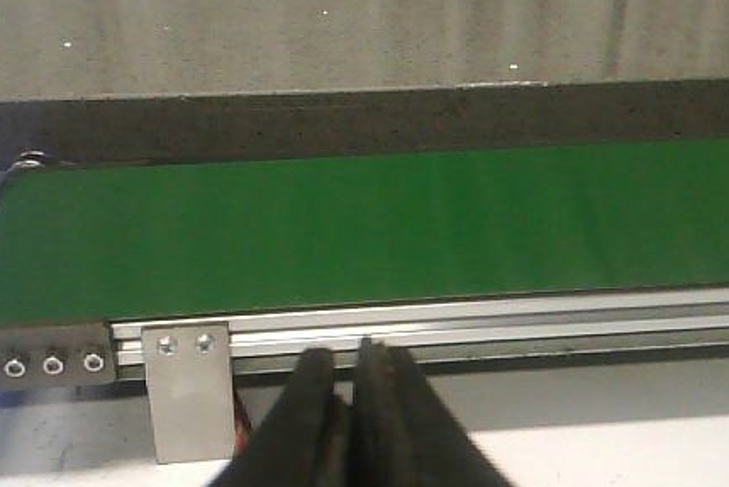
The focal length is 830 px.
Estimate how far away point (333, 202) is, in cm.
41.5
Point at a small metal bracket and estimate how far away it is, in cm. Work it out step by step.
Position in the image: (190, 391)
Edge pixels: (148, 395), (233, 388)
Span in pixels = √((233 − 148)² + (395 − 388)²) = 85 px
Physical span ≈ 3.4 cm
Depth = focal length × physical span / span in pixels = 830 × 3.4 / 85 = 33.2 cm
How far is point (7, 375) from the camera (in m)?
0.323
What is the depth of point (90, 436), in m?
0.368
